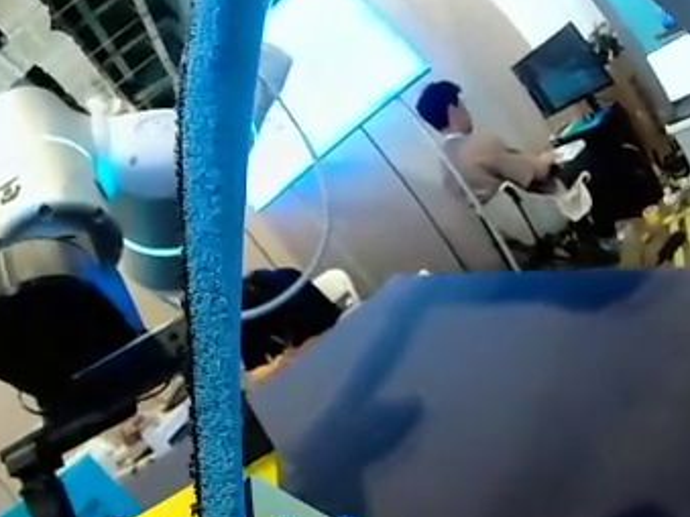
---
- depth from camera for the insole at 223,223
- The insole at 223,223 appears at a camera distance of 52 mm.
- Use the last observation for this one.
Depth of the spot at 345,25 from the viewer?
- The spot at 345,25 lies at roughly 1633 mm from the camera.
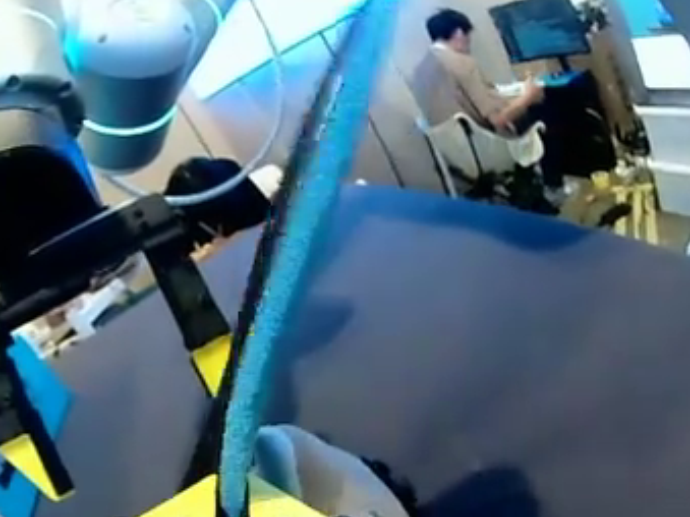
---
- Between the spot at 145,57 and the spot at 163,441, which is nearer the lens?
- Between the spot at 163,441 and the spot at 145,57, the one that comes first in depth is the spot at 145,57.
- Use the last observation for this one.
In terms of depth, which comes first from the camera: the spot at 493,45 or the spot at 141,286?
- Of the two, the spot at 493,45 and the spot at 141,286, the one nearest the camera is the spot at 141,286.
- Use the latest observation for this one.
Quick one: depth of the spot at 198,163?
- The camera is separated from the spot at 198,163 by 1307 mm.
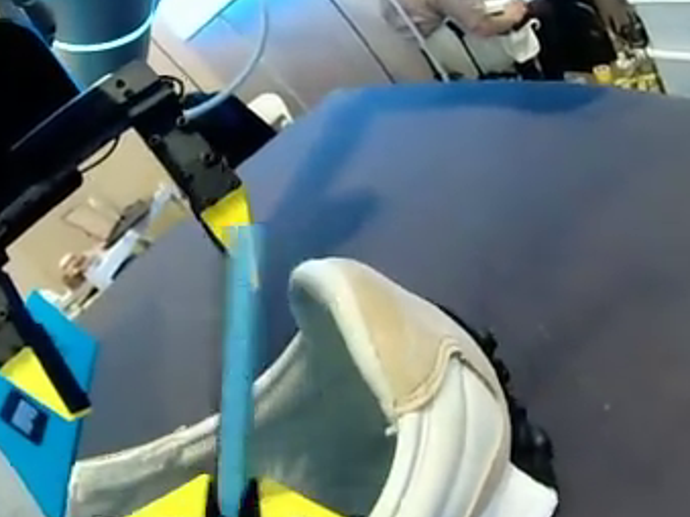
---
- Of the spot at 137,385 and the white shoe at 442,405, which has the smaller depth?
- Between the spot at 137,385 and the white shoe at 442,405, the one more in the foreground is the white shoe at 442,405.
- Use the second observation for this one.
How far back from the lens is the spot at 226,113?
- In camera coordinates, the spot at 226,113 has a depth of 1901 mm.
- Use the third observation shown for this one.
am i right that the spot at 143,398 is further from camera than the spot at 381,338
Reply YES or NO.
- YES.
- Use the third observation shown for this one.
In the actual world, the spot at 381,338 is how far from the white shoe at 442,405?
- The vector from the spot at 381,338 to the white shoe at 442,405 has a length of 23 mm.
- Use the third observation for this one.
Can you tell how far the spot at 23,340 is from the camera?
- The camera is separated from the spot at 23,340 by 131 mm.
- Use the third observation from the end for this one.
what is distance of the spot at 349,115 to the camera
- The range from the camera to the spot at 349,115 is 1759 mm.
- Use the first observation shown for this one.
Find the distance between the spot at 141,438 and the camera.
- Judging by eye, the spot at 141,438 is 1440 mm from the camera.
